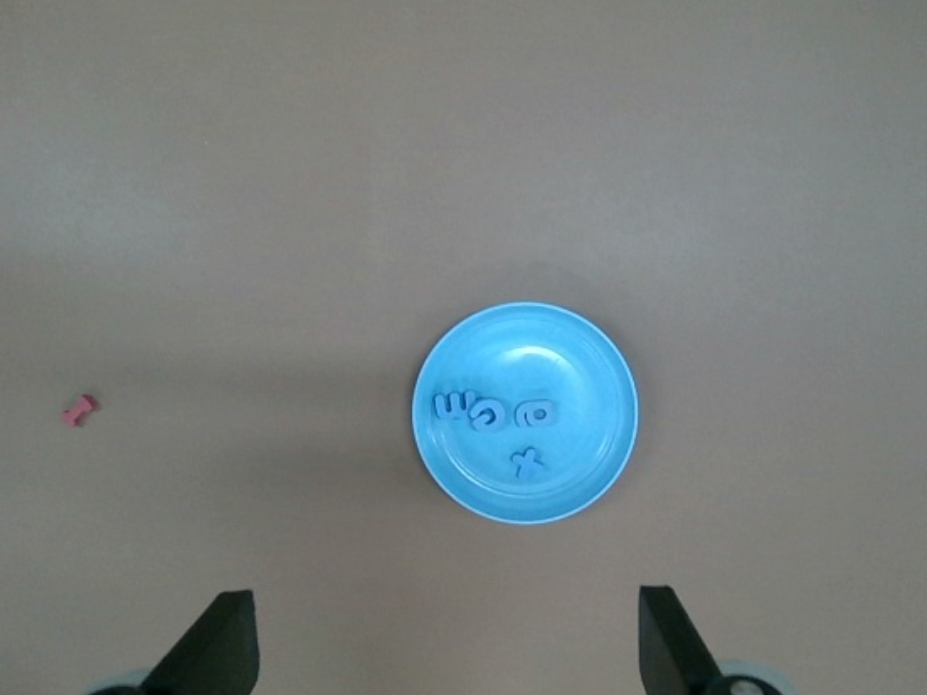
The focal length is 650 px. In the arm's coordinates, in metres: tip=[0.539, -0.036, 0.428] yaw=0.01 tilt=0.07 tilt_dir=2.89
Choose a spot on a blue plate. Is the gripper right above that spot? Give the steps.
Blue plate: pixel (525, 406)
Where the gripper would land: (505, 381)
Gap right in the picture: about 0.019 m
Gap up in the picture: about -0.022 m
Picture right, in the arm's axes = (cos(yaw), sin(yaw)) = (cos(0.01), sin(0.01)) = (1.000, 0.010)
Picture up, in the arm's axes = (-sin(yaw), cos(yaw)) = (-0.010, 1.000)
Move = gap right * picture right + gap up * picture up = 0.019 * (1.000, 0.010) + (-0.022) * (-0.010, 1.000) = (0.019, -0.022) m
New position = tip + move = (0.539, -0.036) + (0.019, -0.022) = (0.558, -0.058) m
Length of the move = sqrt(0.019^2 + (-0.022)^2) = 0.029 m
Lined up (within 0.02 m)? 0.029 >= 0.02, so no
